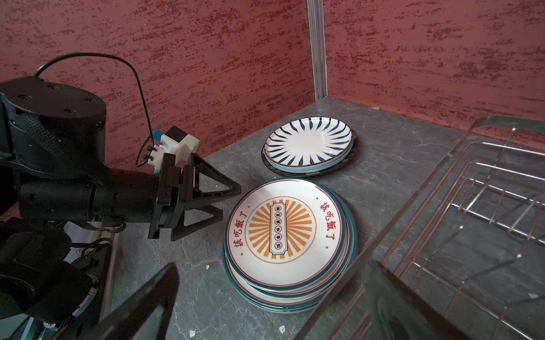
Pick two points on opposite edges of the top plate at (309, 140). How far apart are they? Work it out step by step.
True size: about 20.3 cm
Edges: (264, 146), (351, 136)
Size in the image = sqrt((351 - 264)^2 + (146 - 136)^2) = 88 px
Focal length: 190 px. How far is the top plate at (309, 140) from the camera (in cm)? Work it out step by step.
Depth = focal length * true size / size in the image = 190 * 20.3 / 88 = 43.8 cm
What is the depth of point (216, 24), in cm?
51.1
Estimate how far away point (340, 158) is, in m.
0.381
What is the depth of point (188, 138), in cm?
29.8
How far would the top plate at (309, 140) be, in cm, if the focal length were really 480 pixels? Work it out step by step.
Depth = focal length * true size / size in the image = 480 * 20.3 / 88 = 110.7 cm
